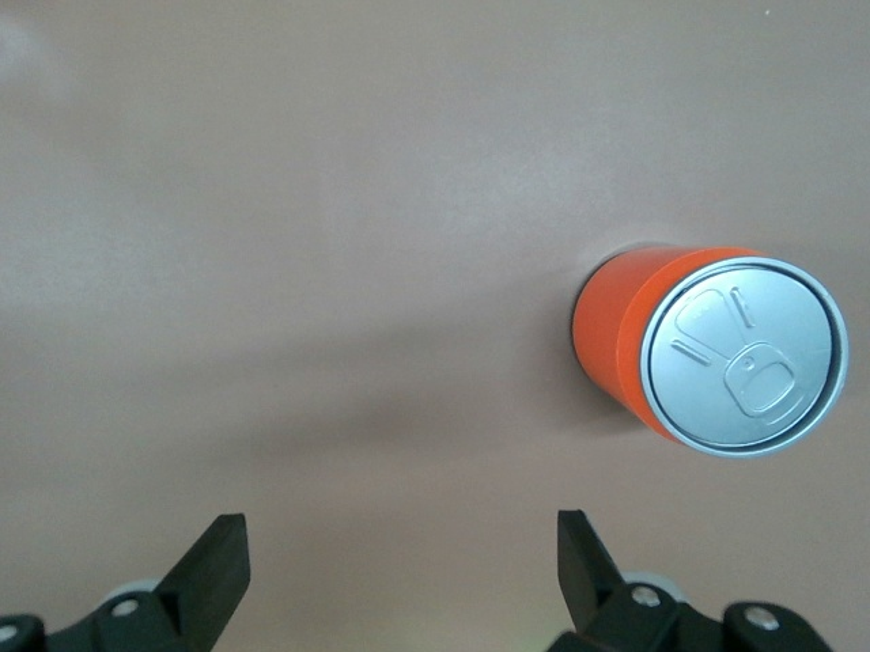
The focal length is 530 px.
**Question:** Give the two-axis move, ignoring depth, that centers the gripper on the orange can at pixel [721, 342]. (in millimeters) Just the number. Use signs: + is left and up.
**Answer:** [-238, 18]

**Question:** From the camera, how far is the orange can at pixel [721, 342] in millimeters? Just the number.
**Answer:** 416

